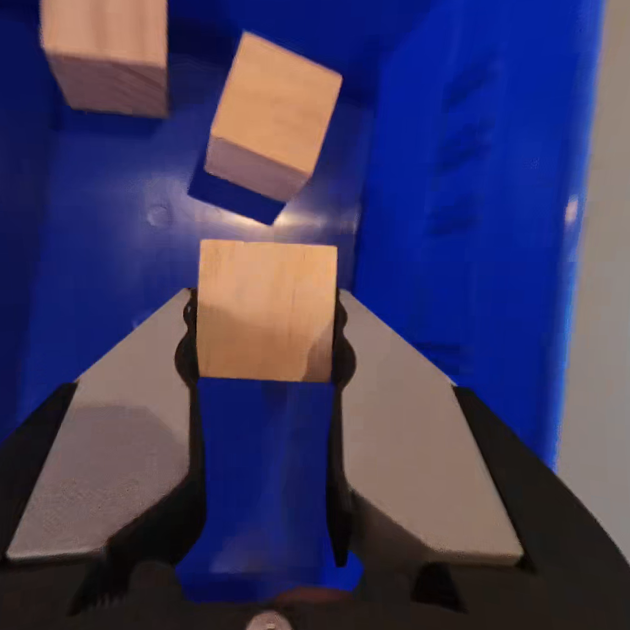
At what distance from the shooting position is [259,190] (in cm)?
19.2

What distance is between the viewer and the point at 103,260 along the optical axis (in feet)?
0.575

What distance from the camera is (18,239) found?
0.542 feet

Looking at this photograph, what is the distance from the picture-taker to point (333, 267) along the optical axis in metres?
0.125

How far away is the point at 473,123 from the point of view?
15.4 cm

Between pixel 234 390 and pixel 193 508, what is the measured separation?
122 mm

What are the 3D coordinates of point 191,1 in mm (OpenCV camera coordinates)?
(-50, -123, 176)

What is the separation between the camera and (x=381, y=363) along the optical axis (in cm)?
10.1

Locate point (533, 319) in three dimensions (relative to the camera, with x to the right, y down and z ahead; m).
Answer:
(0.056, 0.002, 0.123)

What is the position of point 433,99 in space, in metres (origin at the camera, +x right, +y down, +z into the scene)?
(0.042, -0.080, 0.175)

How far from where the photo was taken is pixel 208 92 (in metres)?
0.192

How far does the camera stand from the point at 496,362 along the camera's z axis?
0.430 feet

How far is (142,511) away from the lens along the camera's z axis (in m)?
0.063
